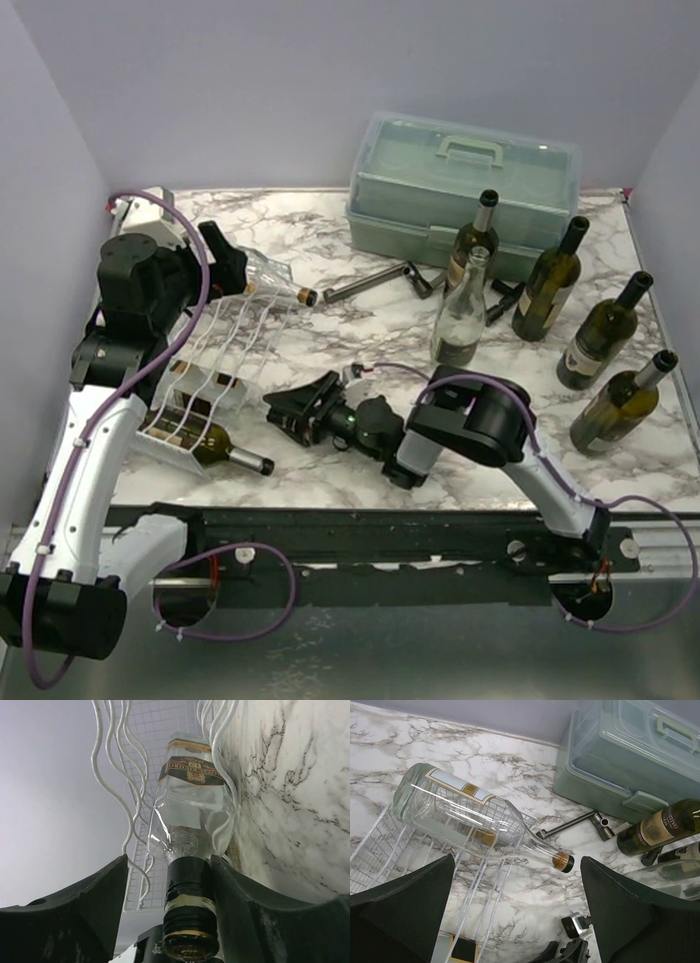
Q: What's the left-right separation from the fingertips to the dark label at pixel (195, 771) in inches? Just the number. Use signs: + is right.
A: +0.9
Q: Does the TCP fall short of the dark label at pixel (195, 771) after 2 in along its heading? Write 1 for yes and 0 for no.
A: 1
